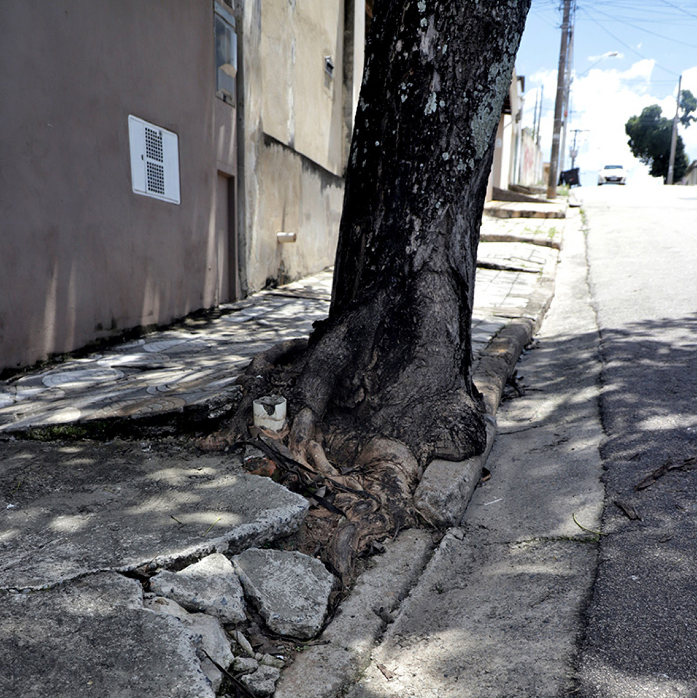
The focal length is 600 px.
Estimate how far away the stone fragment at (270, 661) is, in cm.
190.2
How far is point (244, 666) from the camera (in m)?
1.842
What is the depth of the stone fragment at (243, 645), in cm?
193.6
